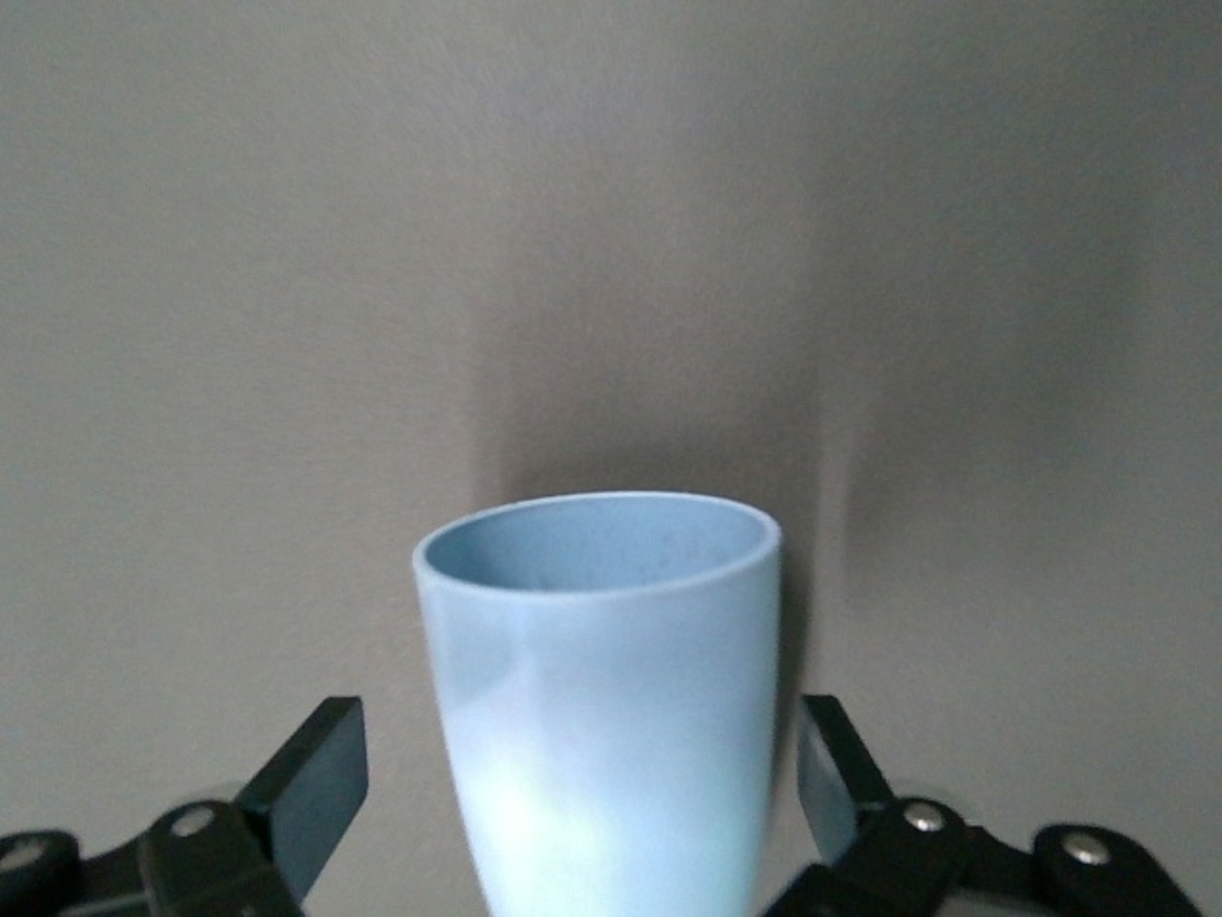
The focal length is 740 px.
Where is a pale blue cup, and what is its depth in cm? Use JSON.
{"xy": [600, 625], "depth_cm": 13.1}
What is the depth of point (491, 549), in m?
0.177
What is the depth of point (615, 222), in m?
0.197
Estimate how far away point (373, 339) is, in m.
0.203
